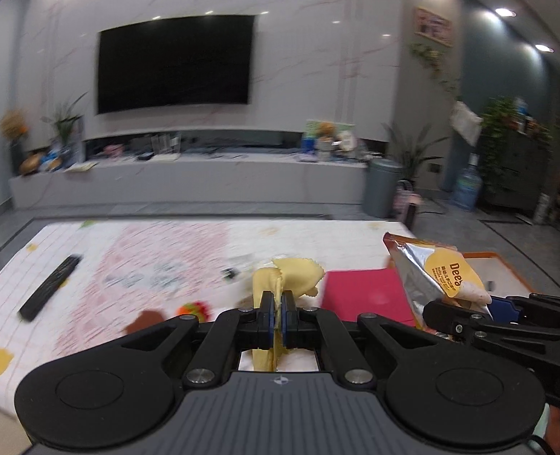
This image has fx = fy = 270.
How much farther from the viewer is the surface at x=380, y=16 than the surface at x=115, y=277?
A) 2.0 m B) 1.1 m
B)
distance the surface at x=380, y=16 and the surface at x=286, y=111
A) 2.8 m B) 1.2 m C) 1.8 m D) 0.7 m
B)
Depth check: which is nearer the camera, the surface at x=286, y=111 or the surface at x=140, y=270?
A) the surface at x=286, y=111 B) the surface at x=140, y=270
B)
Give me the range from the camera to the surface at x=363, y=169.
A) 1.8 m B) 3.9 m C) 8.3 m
A)
